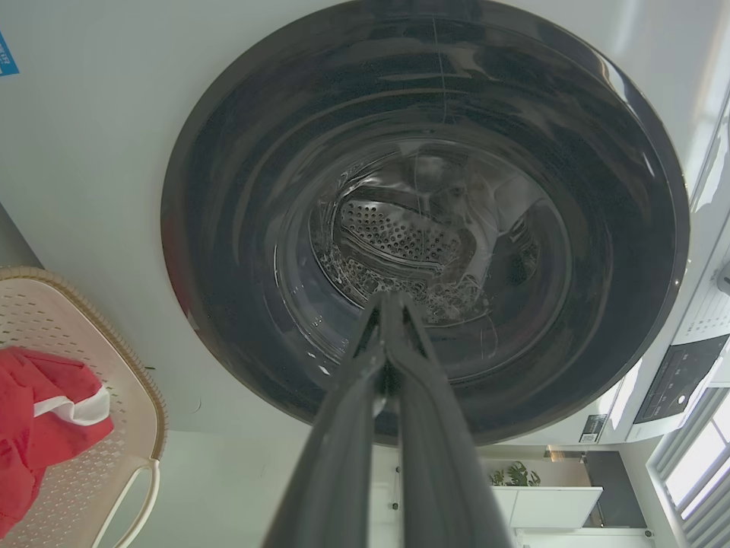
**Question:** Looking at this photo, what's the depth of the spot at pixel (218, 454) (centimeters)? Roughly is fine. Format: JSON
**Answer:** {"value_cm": 89}

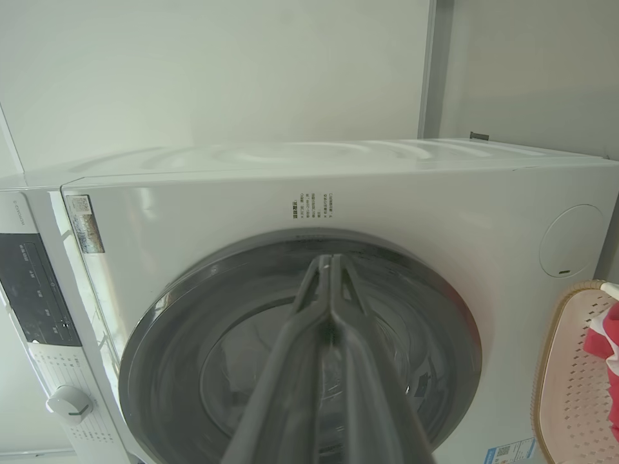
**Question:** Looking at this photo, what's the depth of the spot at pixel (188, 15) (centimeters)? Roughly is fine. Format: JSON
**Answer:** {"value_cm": 85}

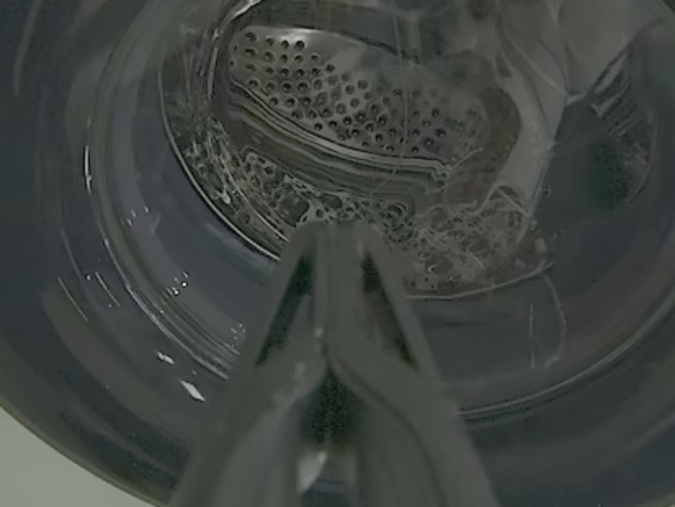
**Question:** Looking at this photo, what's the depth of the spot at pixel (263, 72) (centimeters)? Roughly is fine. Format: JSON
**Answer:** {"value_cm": 40}

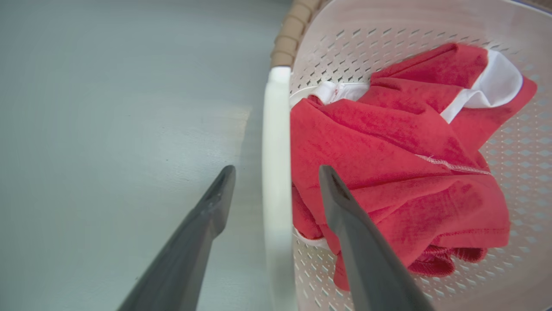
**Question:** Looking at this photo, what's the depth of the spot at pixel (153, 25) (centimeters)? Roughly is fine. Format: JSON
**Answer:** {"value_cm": 21}

